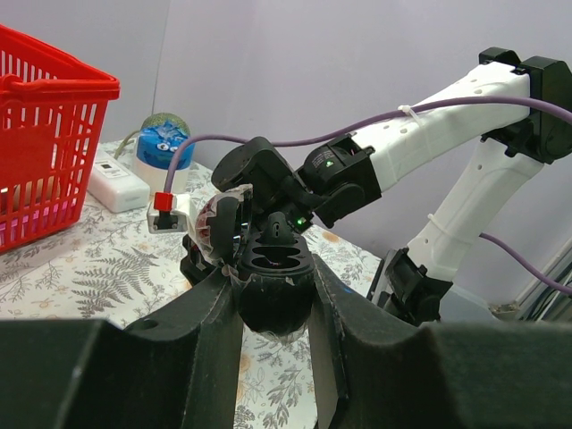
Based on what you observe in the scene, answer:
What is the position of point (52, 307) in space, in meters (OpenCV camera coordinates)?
(-0.277, 0.109, 0.424)

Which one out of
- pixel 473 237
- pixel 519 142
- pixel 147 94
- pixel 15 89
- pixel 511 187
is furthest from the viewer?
pixel 147 94

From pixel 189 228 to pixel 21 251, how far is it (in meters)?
0.284

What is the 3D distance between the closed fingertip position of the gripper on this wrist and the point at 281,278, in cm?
4.6

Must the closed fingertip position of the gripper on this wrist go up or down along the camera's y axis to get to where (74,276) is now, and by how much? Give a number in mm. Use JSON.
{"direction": "down", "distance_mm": 62}

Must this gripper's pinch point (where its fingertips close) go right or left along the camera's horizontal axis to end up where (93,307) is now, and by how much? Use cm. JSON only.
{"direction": "left", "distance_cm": 23.5}

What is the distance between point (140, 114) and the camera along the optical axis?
3.145ft

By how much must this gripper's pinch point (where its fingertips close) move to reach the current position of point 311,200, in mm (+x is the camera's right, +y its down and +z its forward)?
(35, -36, 214)

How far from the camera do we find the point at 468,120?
14.44 inches

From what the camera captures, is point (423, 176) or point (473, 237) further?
point (423, 176)

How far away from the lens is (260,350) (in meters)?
0.469

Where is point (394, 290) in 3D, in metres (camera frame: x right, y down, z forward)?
(0.176, 0.110, 0.531)

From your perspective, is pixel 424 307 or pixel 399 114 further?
pixel 424 307

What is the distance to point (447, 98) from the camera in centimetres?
36.6

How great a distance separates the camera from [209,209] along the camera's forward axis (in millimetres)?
112

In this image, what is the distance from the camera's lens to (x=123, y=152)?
0.838 meters

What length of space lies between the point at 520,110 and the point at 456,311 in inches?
18.53

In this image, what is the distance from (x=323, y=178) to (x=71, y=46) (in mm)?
661

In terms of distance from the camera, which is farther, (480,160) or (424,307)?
(424,307)

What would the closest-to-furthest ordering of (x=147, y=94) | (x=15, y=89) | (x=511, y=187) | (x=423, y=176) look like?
(x=15, y=89) → (x=511, y=187) → (x=423, y=176) → (x=147, y=94)

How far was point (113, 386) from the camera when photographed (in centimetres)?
3.2

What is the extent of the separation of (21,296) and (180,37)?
0.719 m

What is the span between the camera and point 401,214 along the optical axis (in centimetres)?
80.0

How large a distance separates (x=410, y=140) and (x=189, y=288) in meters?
0.368

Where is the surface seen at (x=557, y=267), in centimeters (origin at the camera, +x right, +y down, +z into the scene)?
(55.2, 9.9, 68.6)

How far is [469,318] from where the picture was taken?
2.304ft

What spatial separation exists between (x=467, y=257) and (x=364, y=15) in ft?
1.836
